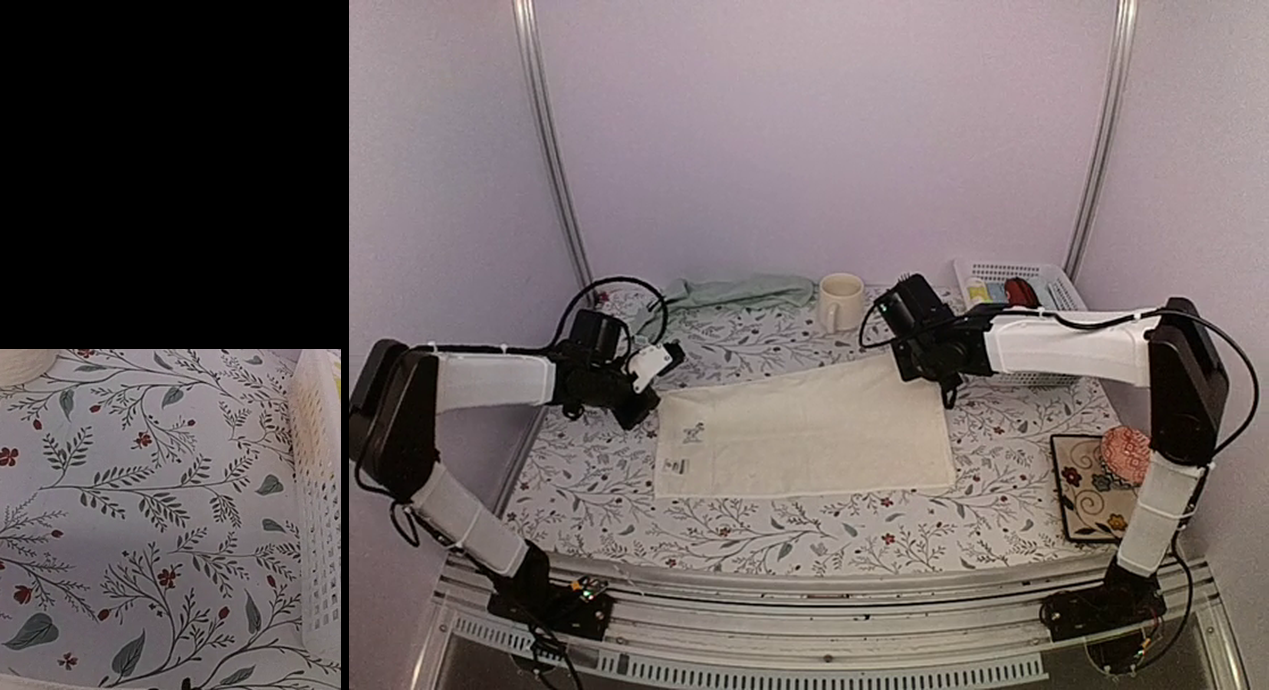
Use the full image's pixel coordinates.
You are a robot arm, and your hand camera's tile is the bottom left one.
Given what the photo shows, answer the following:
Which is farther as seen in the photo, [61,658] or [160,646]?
[160,646]

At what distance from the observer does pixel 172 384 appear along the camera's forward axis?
1.122 feet

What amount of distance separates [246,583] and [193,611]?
0.049 m

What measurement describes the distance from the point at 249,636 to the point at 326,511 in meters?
0.104

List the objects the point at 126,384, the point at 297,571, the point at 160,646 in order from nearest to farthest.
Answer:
the point at 160,646 < the point at 297,571 < the point at 126,384

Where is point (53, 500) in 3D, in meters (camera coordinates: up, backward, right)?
(0.013, -0.257, -0.080)

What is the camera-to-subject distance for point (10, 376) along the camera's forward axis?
0.269 metres

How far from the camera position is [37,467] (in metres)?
0.263

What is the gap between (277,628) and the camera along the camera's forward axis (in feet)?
0.902

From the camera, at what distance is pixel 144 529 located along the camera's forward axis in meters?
0.272

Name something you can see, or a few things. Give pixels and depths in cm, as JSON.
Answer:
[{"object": "white basket", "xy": [316, 521], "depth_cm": 27.2}]

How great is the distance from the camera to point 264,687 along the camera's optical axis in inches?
9.89

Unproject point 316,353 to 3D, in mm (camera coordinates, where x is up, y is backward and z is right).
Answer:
(128, -267, 114)

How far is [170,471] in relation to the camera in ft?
0.984

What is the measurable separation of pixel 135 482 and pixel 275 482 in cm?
12.9

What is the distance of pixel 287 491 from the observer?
335 mm

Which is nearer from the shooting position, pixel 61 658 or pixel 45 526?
pixel 61 658

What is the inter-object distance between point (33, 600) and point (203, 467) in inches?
6.63
